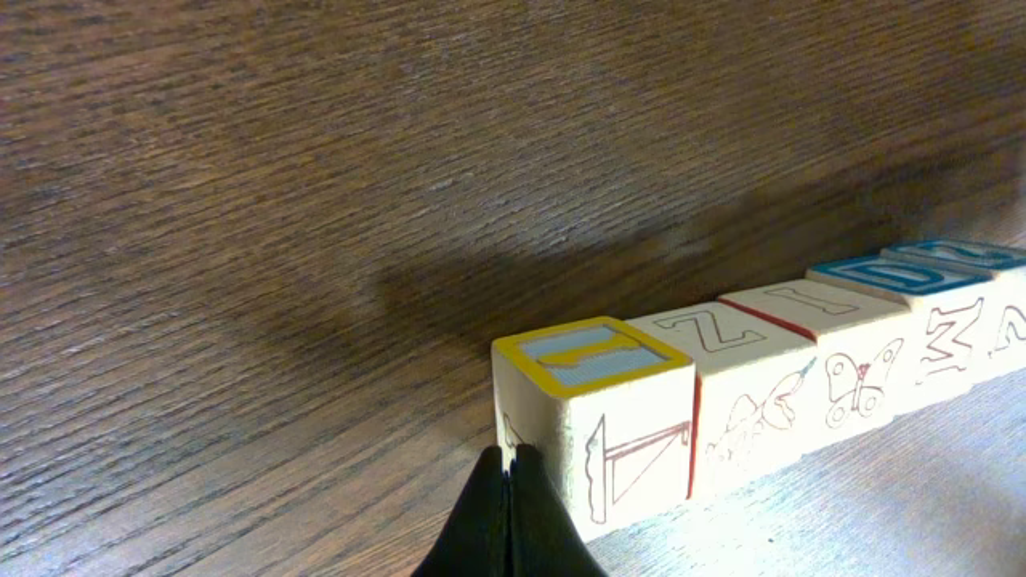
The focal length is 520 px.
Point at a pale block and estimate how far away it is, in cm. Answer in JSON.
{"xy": [593, 382], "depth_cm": 8.6}
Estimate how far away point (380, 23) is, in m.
0.088
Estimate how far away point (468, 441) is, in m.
0.114
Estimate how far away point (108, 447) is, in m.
0.087
